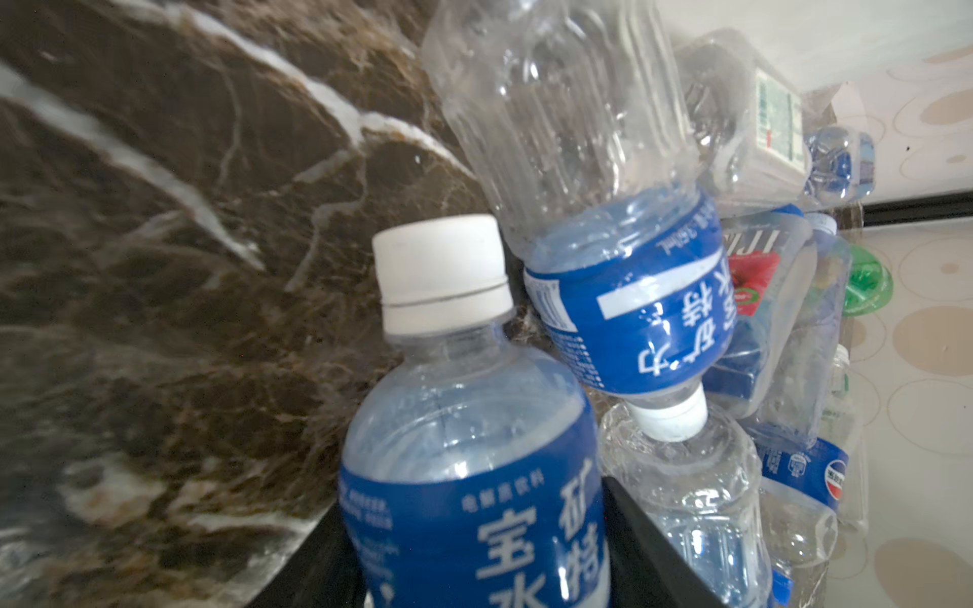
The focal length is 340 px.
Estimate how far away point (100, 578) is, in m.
0.073
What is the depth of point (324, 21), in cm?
9.5
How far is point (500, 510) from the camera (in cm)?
6.1
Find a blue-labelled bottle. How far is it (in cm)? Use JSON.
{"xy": [471, 480], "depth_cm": 6.2}
